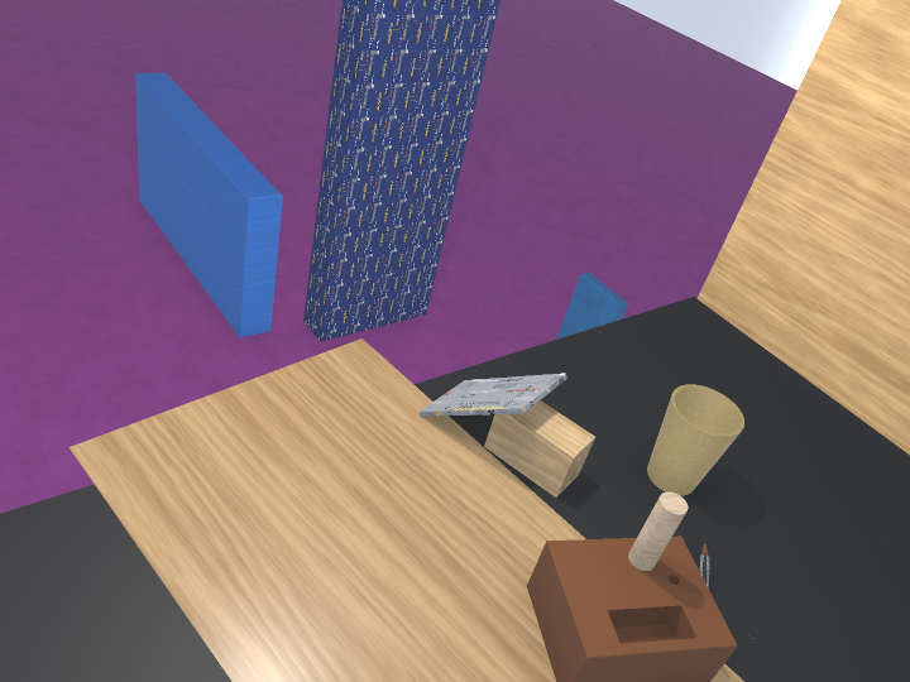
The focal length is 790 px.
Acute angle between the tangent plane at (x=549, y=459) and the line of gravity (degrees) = 0
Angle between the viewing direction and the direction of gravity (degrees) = 54
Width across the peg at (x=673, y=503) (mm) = 21
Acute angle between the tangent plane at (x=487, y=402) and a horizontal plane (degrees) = 38
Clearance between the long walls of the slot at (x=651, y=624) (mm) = 26
